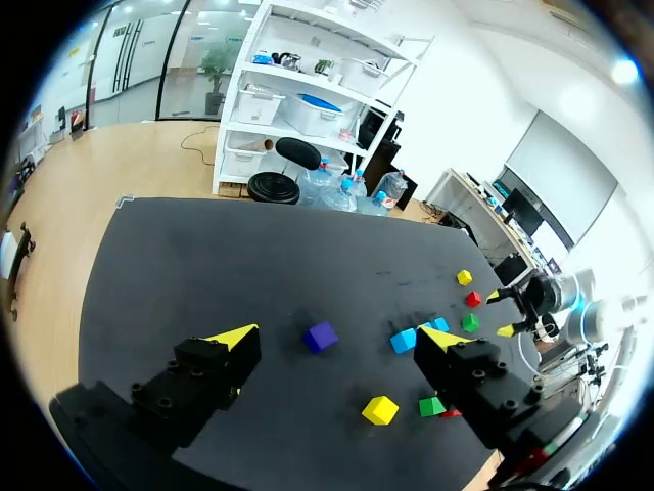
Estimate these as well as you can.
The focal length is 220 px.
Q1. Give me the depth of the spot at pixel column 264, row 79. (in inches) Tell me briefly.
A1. I'd estimate 47.3 inches.

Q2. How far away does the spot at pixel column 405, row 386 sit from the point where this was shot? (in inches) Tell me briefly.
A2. Approximately 10.8 inches.

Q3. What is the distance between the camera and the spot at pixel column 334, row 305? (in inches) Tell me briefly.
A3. About 13.1 inches from the camera.

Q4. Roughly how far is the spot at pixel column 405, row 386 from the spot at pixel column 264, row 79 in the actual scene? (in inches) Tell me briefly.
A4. Looks like 75.2 inches.

